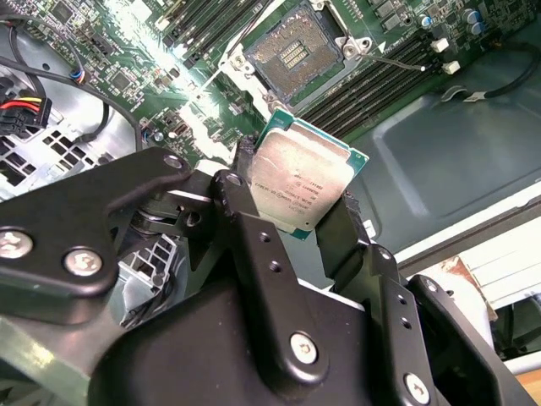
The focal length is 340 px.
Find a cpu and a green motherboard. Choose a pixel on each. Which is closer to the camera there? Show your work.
Cpu: at (306, 169), depth ≈ 14.5 cm
Green motherboard: at (128, 76), depth ≈ 26.8 cm
Depths: 14.5 < 26.8
Closer to the camera: cpu
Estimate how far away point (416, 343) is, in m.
0.08
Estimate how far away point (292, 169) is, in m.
0.14
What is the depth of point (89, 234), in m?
0.07
